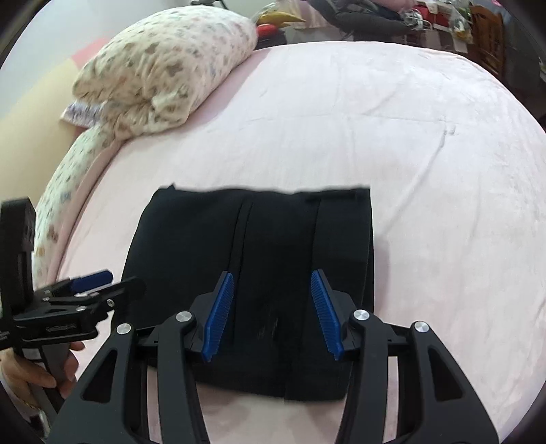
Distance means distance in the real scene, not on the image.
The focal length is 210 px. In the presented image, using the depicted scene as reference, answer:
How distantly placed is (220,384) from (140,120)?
626mm

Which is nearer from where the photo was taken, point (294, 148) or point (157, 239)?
point (157, 239)

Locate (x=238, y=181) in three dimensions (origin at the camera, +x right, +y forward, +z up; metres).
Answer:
(-0.052, 0.306, 0.060)

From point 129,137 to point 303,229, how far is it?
666 mm

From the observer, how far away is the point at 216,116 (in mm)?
439

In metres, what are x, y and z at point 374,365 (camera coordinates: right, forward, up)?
(0.030, 0.046, -0.043)

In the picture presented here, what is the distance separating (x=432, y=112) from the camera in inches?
11.14

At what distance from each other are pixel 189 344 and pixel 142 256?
20.7 centimetres

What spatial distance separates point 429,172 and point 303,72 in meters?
0.434

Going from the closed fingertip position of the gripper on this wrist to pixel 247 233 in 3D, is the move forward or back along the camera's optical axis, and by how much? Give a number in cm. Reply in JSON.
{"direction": "forward", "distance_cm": 7.2}

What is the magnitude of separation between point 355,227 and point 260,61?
29.25 inches

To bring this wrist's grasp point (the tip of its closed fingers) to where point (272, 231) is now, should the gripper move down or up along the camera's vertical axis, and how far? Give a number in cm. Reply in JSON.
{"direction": "up", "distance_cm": 2.8}

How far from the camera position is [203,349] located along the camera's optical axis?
0.198 feet

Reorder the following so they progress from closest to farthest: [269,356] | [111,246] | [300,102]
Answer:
[269,356] < [111,246] < [300,102]

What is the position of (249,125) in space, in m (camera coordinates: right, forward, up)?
(-0.045, 0.379, 0.189)

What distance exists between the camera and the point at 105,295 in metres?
0.110

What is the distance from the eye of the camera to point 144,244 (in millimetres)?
231

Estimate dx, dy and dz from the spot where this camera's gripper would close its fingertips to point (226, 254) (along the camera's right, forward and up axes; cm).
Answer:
(-4.7, 7.1, 0.5)

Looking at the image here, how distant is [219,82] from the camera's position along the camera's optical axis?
0.511 m

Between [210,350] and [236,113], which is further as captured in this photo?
[236,113]

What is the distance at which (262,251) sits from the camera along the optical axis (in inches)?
7.54

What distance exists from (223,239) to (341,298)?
0.146m

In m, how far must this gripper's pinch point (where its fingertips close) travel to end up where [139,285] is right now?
0.117

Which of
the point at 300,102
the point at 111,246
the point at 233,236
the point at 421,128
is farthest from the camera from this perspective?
the point at 300,102

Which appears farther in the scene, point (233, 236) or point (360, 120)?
point (360, 120)

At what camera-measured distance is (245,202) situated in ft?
0.728

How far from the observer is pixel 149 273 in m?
0.208
